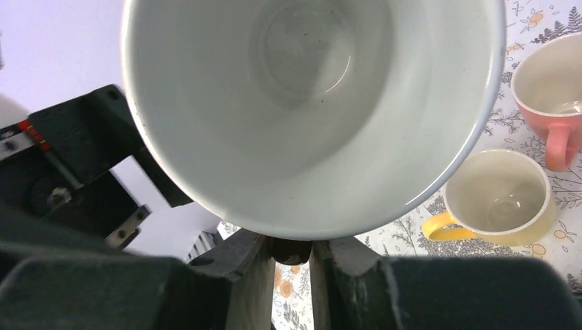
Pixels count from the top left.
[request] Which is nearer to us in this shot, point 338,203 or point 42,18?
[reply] point 338,203
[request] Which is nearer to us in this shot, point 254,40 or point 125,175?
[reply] point 254,40
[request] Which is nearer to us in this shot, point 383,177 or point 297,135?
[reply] point 383,177
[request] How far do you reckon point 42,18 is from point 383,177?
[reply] 63.8 cm
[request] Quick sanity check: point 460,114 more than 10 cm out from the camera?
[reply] no
